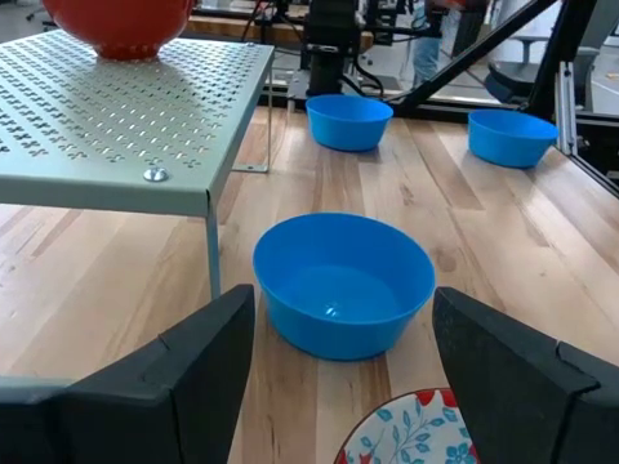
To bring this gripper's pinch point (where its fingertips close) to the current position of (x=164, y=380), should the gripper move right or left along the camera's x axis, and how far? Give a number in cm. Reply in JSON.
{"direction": "left", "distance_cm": 3.2}

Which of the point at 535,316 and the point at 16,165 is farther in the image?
the point at 535,316

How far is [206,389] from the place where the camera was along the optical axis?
0.228 ft

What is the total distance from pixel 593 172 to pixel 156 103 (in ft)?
2.005

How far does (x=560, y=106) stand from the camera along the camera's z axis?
0.735m

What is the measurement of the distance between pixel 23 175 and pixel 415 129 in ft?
2.072

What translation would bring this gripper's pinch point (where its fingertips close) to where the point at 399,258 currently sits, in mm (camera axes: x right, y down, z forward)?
(56, 0, 204)

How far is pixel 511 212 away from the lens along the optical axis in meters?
0.477

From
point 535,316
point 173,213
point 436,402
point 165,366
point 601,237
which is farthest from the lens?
point 601,237

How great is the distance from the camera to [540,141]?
557mm

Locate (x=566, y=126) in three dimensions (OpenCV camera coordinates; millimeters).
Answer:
(434, -177, 696)

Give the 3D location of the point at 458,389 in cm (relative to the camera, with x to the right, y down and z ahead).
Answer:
(3.3, 3.5, 9.3)

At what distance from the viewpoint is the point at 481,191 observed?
52.0cm

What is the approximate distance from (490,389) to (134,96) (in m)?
0.261

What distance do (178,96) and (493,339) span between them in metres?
0.250

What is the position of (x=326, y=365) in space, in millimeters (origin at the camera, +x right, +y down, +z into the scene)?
(11, 87, 272)

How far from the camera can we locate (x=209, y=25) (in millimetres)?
1855

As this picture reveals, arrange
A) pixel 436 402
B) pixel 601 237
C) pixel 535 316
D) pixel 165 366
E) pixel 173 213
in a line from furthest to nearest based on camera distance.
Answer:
pixel 601 237 → pixel 535 316 → pixel 436 402 → pixel 173 213 → pixel 165 366

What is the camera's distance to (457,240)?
41.7cm

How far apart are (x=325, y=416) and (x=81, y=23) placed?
1.085 ft

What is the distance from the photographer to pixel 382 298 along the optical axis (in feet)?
1.031

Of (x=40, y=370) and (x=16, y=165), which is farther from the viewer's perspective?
(x=40, y=370)

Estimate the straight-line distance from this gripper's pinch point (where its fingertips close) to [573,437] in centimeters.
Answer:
5.8

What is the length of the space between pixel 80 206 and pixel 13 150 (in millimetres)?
47

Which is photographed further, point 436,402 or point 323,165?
point 323,165

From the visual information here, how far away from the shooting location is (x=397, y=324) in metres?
0.251

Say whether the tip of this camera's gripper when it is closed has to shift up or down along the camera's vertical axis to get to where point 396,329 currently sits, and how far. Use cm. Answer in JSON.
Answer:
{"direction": "down", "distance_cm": 4.0}
